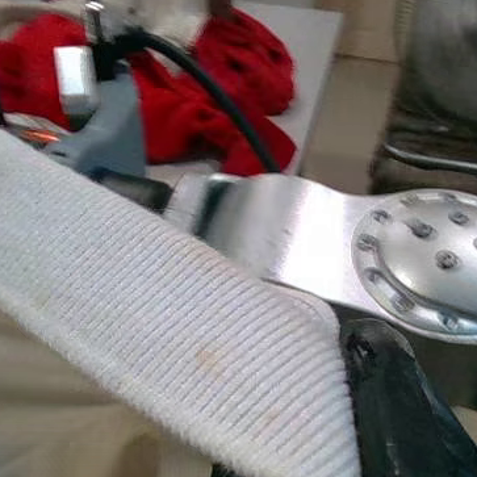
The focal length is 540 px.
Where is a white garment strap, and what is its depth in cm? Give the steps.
Position in the image: (208, 350)
Opposite edges: (82, 370), (194, 238)
Apparent size = √((194 - 82)² + (370 - 238)²) = 173 px
Actual size ≈ 2.2 cm
Distance from the camera = focal length · actual size / apparent size = 540 · 2.2 / 173 = 6.9 cm
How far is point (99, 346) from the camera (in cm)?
6.5
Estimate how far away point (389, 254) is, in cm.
14.2
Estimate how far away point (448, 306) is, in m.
0.136
